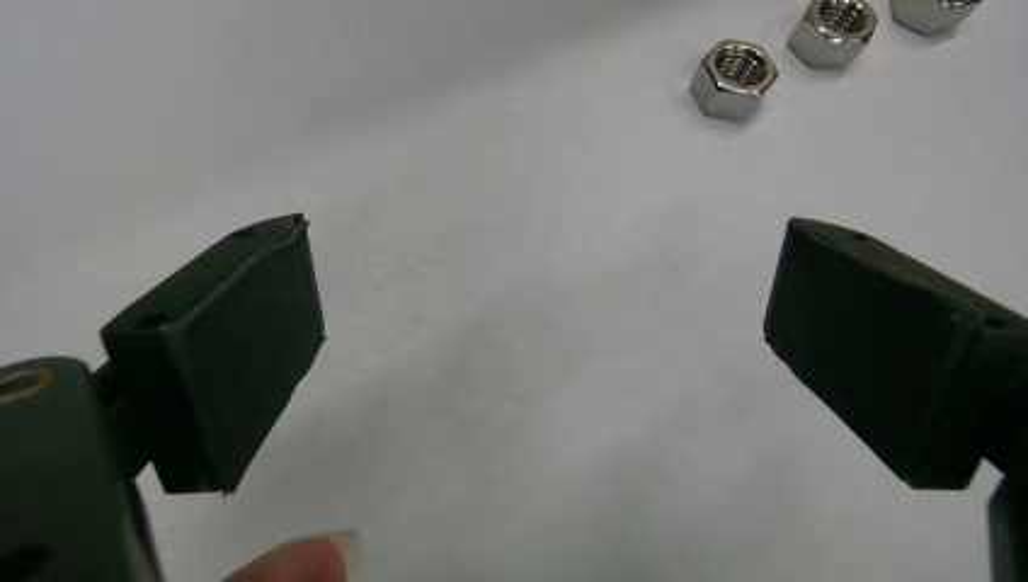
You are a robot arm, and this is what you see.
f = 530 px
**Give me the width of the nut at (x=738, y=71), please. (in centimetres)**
2.1 cm

